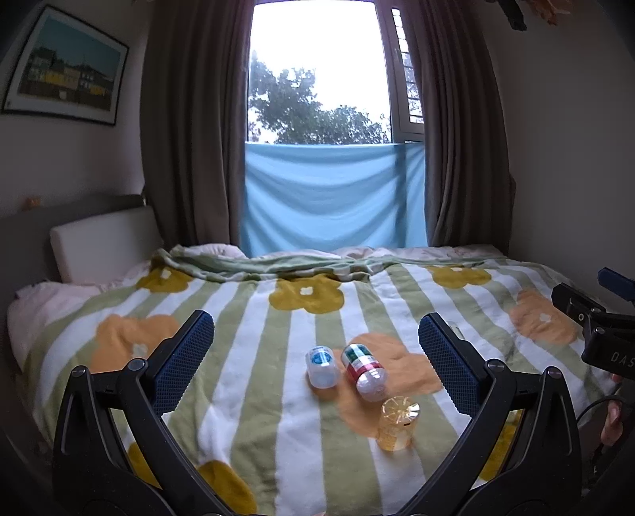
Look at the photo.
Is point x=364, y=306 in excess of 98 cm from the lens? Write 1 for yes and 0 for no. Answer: 0
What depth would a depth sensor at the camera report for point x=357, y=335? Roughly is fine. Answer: Depth: 58 cm.
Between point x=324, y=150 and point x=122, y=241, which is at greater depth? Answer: That would be point x=324, y=150.
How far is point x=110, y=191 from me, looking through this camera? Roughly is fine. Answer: It's about 87 cm away.
